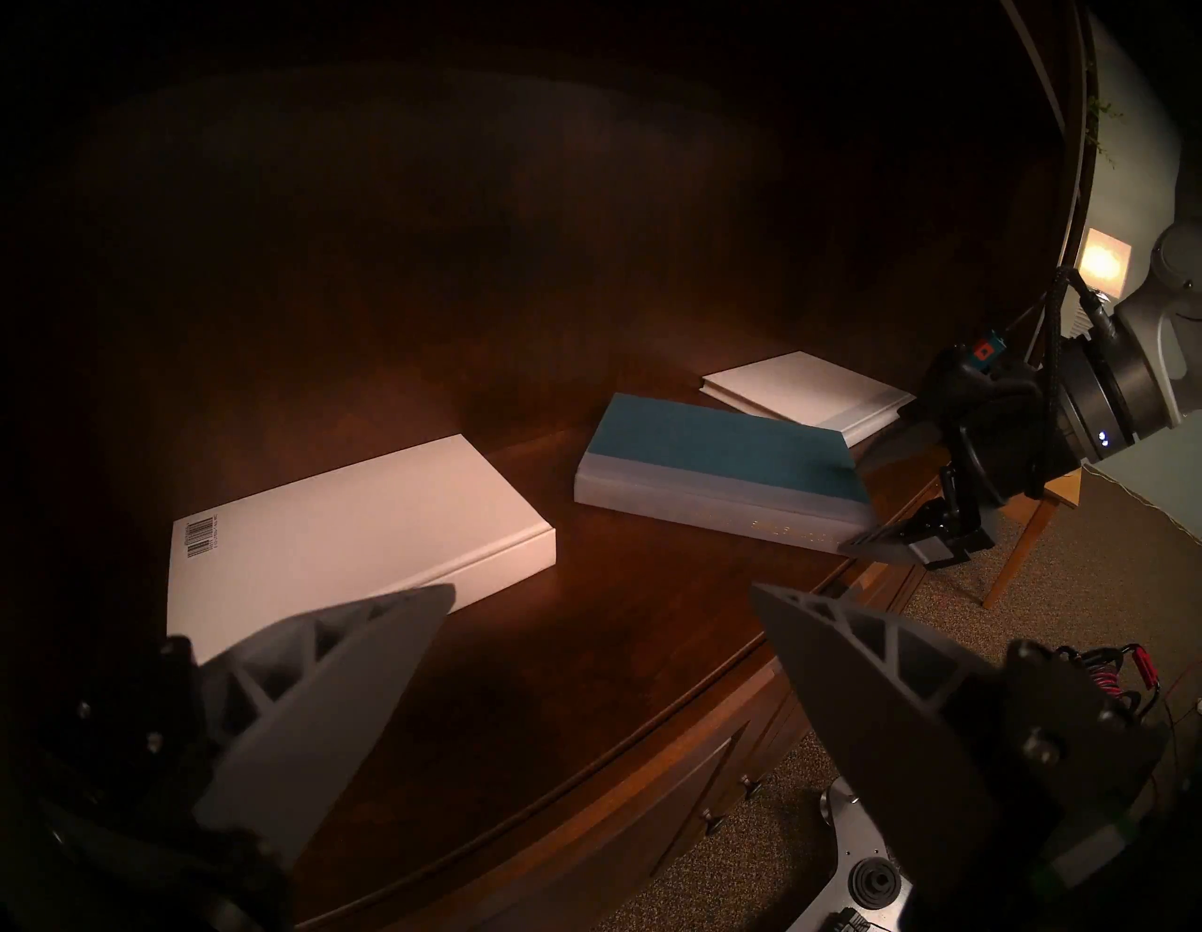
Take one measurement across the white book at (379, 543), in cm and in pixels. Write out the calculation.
Physical span ≈ 23.7 cm
Edges: (167, 604), (525, 502)
Span in pixels = √((525 − 167)² + (604 − 502)²) = 372 px
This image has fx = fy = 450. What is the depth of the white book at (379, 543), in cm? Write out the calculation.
Depth = focal length × physical span / span in pixels = 450 × 23.7 / 372 = 28.7 cm
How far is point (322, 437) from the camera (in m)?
0.335
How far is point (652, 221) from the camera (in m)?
0.424
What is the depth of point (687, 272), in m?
0.484
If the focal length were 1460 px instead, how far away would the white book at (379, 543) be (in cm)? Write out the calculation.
Depth = focal length × physical span / span in pixels = 1460 × 23.7 / 372 = 93.0 cm
